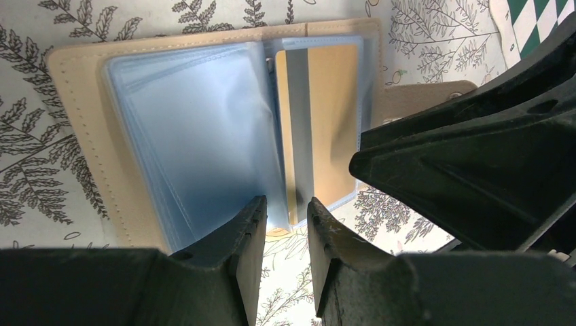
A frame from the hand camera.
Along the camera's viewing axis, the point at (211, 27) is 4.7 inches out.
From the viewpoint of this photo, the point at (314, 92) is 6.0 inches away.
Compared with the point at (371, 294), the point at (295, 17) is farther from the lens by 3.8 inches.
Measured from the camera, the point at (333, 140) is 6.7 inches away.
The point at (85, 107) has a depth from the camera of 4.0 inches.
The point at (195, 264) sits 2.7 inches from the camera.
